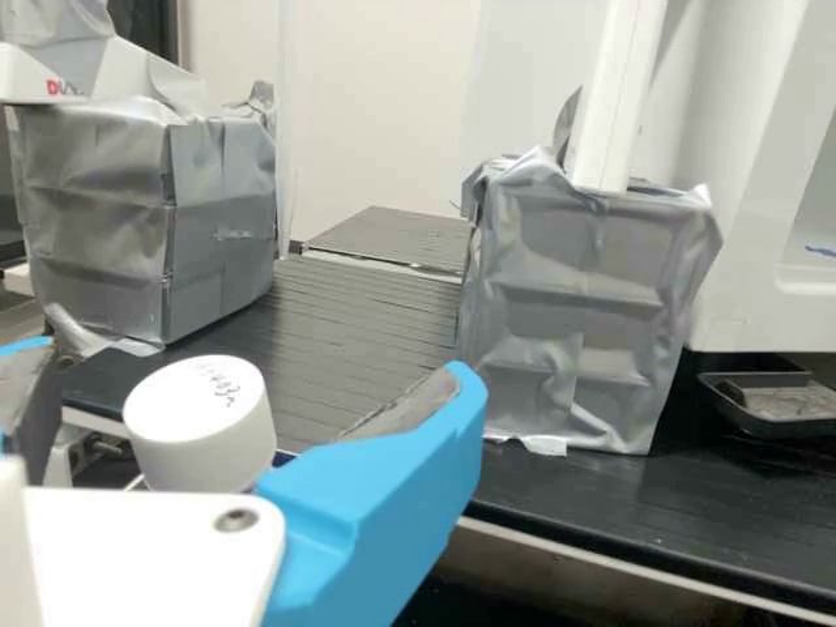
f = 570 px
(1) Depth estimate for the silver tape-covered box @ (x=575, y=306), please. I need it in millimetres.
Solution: 232
